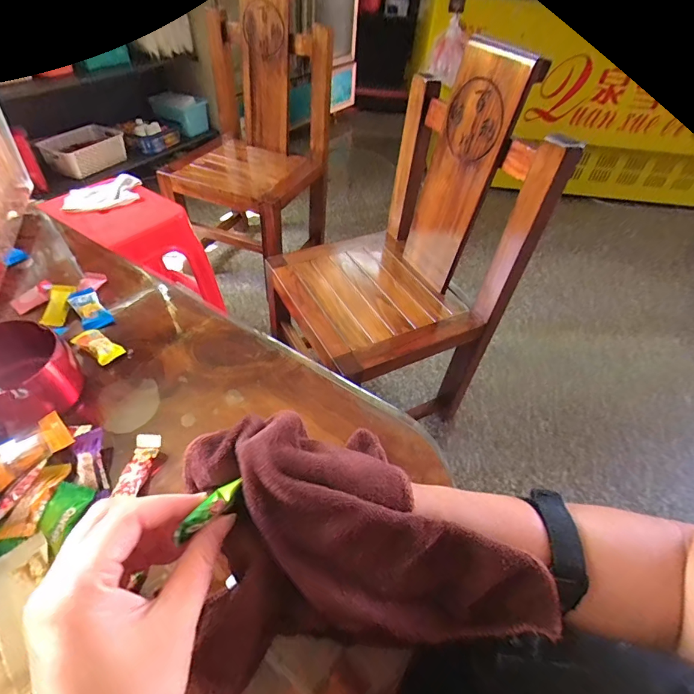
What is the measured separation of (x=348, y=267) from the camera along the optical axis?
1.086m

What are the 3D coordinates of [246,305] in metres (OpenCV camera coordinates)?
(-0.403, -0.167, 1.615)

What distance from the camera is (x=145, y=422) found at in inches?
13.23

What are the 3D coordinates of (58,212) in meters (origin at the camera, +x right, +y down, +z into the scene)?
(-0.707, -0.329, 0.988)

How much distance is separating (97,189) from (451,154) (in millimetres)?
909

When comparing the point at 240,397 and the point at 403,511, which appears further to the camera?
the point at 240,397

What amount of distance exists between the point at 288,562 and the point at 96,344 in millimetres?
281

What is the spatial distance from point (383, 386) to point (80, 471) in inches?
44.04

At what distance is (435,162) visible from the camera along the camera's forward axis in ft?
3.138

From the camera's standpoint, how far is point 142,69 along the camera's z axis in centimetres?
208.3

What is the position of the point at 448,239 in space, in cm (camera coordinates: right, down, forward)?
(25.6, -27.1, 101.5)

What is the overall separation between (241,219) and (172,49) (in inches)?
40.08

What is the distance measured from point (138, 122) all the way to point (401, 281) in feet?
6.058

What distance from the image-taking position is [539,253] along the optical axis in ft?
8.069

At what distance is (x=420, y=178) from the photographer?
1.038 meters

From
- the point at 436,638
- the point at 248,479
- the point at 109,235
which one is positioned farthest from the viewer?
the point at 109,235

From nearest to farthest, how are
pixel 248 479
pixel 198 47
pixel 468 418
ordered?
pixel 248 479 → pixel 468 418 → pixel 198 47

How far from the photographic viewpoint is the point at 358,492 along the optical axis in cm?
22.6

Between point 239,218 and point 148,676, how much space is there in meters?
2.048

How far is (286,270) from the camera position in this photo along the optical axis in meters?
1.034

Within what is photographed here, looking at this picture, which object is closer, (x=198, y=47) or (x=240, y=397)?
(x=240, y=397)

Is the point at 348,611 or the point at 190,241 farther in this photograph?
the point at 190,241

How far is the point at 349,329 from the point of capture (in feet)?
2.946
